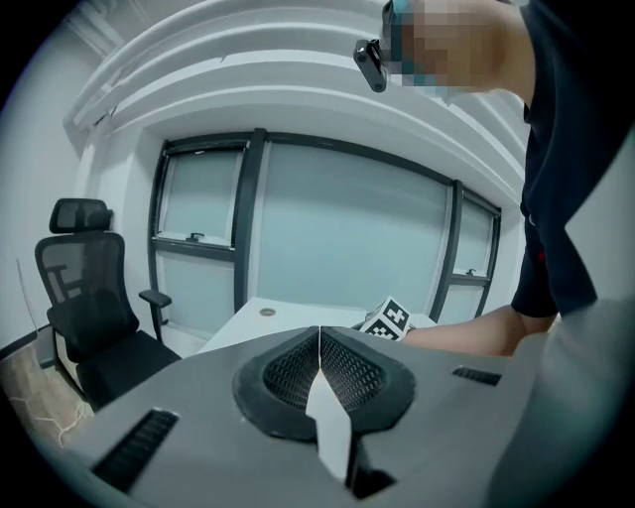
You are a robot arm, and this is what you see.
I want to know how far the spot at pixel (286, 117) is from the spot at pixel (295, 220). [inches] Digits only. 26.9
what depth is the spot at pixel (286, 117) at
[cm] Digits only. 72.6
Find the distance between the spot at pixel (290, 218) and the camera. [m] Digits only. 1.033
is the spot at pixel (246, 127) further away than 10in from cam yes
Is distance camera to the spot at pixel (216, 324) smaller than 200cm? yes
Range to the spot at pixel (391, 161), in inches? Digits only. 38.8
